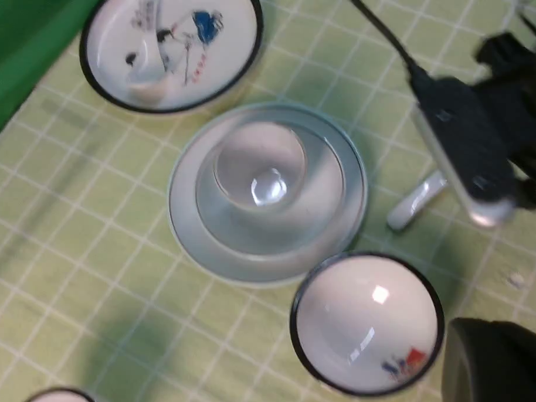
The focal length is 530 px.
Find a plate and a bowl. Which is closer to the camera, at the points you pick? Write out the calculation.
Plate: at (203, 33), depth ≈ 54.2 cm
Bowl: at (367, 317), depth ≈ 42.3 cm
Comparison: 42.3 < 54.2
Answer: bowl
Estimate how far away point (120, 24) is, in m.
0.548
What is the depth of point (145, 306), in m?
0.468
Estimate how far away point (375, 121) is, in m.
0.498
